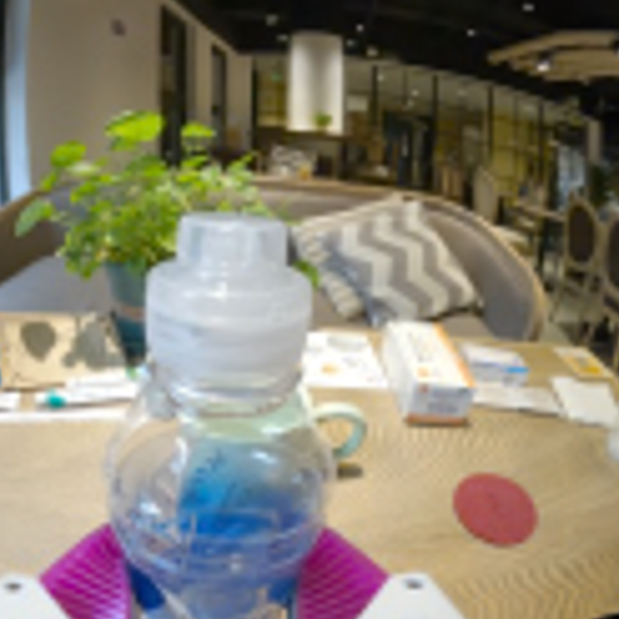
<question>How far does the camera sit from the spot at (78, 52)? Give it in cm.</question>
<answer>I'd say 178.8 centimetres.</answer>
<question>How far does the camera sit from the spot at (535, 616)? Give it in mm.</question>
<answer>233 millimetres from the camera.</answer>
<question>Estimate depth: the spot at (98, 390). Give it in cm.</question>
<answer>The spot at (98, 390) sits about 43.3 centimetres away.</answer>
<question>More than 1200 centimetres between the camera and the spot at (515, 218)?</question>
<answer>No</answer>
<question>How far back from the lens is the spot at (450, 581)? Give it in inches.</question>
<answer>Close to 10.7 inches.</answer>
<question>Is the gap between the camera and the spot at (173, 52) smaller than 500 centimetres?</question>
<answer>Yes</answer>
